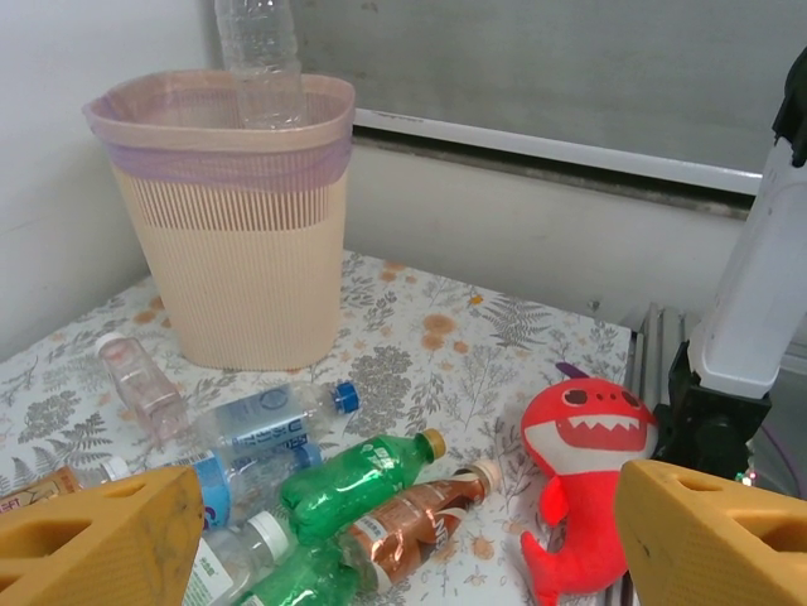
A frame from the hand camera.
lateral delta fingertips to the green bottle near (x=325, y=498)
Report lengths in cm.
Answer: left by 6.6
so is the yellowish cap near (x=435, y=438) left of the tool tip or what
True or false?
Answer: False
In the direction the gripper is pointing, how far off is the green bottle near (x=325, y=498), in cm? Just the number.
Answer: 23.9
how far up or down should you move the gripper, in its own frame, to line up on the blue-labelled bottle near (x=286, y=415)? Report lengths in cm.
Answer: down by 23.7
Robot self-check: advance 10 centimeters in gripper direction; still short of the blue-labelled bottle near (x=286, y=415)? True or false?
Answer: True
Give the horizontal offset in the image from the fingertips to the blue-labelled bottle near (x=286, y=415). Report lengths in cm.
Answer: left by 11.5
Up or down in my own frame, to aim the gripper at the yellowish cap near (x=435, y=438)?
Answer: down
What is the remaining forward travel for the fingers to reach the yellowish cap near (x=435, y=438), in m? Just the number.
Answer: 0.313
